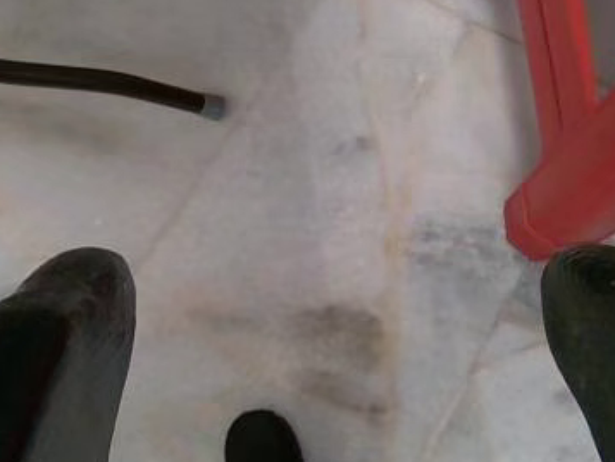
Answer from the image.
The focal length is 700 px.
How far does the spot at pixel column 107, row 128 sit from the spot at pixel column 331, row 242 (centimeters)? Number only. 26.5
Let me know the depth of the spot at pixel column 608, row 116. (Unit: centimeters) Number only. 50.1
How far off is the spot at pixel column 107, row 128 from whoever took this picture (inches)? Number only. 28.5
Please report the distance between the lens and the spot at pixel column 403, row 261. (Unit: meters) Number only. 0.689
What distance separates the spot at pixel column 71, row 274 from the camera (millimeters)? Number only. 85
